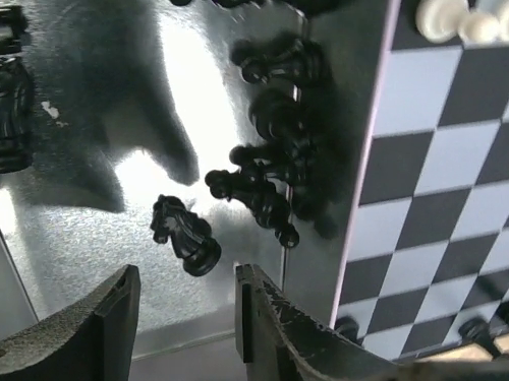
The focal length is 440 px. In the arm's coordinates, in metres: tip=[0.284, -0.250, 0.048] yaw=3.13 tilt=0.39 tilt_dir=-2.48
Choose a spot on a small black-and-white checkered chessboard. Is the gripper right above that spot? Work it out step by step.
Small black-and-white checkered chessboard: at (502, 187)
Spot straight below the gripper: (175, 227)
Error right in the picture: about 0.152 m
Error up in the picture: about -0.003 m
Picture right, in the arm's axes = (cos(yaw), sin(yaw)) = (cos(3.13), sin(3.13)) = (-1.000, 0.012)
Picture up, in the arm's axes = (-sin(yaw), cos(yaw)) = (-0.012, -1.000)
Move = error right * picture right + error up * picture up = 0.152 * (-1.000, 0.012) + (-0.003) * (-0.012, -1.000) = (-0.152, 0.005) m
Target = tip + move = (0.284, -0.250) + (-0.152, 0.005) = (0.132, -0.245) m
Distance to move = sqrt((-0.152)^2 + 0.005^2) = 0.152 m
Lined up (within 0.02 m)? 0.152 >= 0.02, so no
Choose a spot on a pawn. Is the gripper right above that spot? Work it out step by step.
Pawn: at (448, 19)
Spot straight below the gripper: (175, 227)
Error right in the picture: about 0.087 m
Error up in the picture: about 0.075 m
Picture right, in the arm's axes = (cos(yaw), sin(yaw)) = (cos(3.13), sin(3.13)) = (-1.000, 0.012)
Picture up, in the arm's axes = (-sin(yaw), cos(yaw)) = (-0.012, -1.000)
Move = error right * picture right + error up * picture up = 0.087 * (-1.000, 0.012) + 0.075 * (-0.012, -1.000) = (-0.088, -0.074) m
Target = tip + move = (0.284, -0.250) + (-0.088, -0.074) = (0.196, -0.324) m
Distance to move = sqrt((-0.088)^2 + (-0.074)^2) = 0.115 m
Lined up (within 0.02 m)? 0.115 >= 0.02, so no
